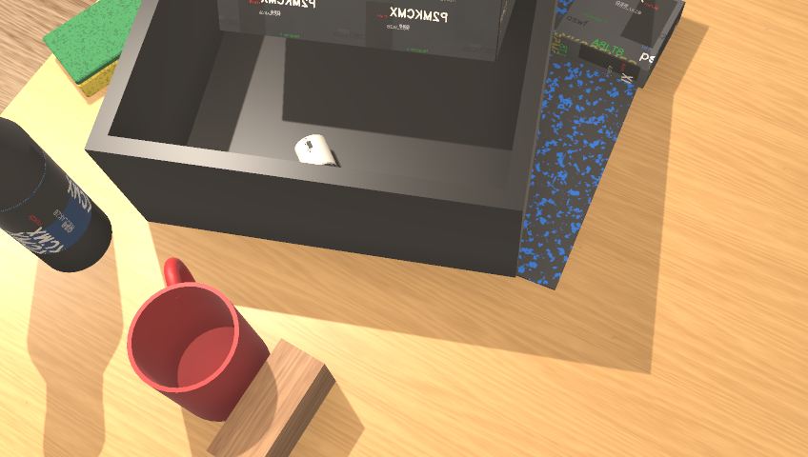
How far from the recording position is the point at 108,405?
624mm

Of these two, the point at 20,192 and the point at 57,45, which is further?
the point at 57,45

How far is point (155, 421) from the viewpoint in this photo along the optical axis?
0.616m

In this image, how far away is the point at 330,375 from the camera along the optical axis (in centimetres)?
59.7

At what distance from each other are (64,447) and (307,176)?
0.903 feet

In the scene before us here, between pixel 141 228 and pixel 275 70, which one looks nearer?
pixel 141 228

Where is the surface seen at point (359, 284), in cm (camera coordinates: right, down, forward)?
(-3.4, 4.3, 64.6)

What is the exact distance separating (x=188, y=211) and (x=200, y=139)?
0.088 metres

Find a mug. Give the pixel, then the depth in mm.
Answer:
(194,346), 633 mm

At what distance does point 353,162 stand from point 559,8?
0.229 m

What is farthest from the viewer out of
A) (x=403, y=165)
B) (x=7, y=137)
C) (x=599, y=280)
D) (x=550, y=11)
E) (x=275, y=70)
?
(x=275, y=70)

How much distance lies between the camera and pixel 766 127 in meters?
0.672

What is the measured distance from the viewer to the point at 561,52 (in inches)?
27.86

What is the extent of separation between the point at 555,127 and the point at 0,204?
16.41 inches

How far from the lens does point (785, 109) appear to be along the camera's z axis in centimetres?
67.7

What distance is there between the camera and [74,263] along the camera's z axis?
65.7 cm

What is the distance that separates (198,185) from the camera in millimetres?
593

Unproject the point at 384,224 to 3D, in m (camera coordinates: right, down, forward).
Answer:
(-0.014, -0.003, 0.592)
